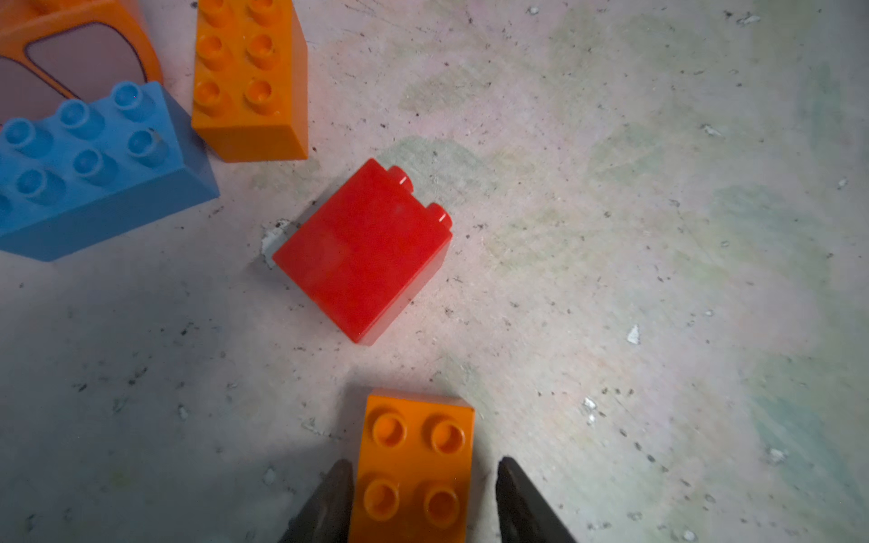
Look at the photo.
- To line the blue brick at pixel <101, 168> up horizontally with the orange brick at pixel <417, 436> in the image, which way should it not slide, right or left?
- left
- If the blue brick at pixel <101, 168> were knocked straight sideways toward the closer of the photo's left and right edges, which edge would it head for, left or right?
- left
- After mirroring the image top-to-bottom, which would appear higher, the blue brick at pixel <101, 168> or the orange brick at pixel <417, 436>?
- the orange brick
